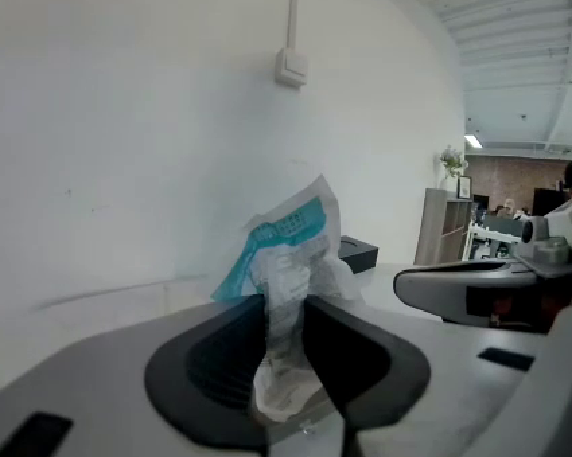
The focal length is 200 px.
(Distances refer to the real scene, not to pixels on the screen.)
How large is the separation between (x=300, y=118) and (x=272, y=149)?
134 mm

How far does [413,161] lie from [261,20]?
0.929 meters

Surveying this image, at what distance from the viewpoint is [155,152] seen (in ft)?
1.231

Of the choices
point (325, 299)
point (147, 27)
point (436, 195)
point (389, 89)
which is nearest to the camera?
point (325, 299)

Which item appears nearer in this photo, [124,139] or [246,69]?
[124,139]

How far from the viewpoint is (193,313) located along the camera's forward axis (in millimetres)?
92

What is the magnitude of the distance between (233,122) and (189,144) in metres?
0.120

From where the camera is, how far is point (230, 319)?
0.293ft

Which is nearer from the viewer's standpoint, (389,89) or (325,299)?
(325,299)

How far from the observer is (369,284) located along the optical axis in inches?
21.11

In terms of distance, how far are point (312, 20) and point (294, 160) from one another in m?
0.488

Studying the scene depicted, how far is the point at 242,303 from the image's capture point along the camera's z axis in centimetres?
10.6

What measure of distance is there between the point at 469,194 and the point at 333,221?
1.953 metres

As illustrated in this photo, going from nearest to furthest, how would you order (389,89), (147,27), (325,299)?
(325,299) < (147,27) < (389,89)

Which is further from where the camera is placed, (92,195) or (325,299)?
(92,195)

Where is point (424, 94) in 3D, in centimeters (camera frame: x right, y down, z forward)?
(80.0, -73.6, 87.7)

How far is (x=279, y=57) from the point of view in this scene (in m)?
0.432

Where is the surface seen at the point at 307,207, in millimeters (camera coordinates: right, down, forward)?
(13, -13, 123)

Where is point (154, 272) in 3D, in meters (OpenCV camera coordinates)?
(-0.310, 0.111, 0.436)

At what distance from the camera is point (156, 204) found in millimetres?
405

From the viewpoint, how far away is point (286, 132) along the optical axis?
0.522m

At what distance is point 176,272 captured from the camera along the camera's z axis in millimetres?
464

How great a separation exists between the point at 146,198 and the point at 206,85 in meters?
0.296
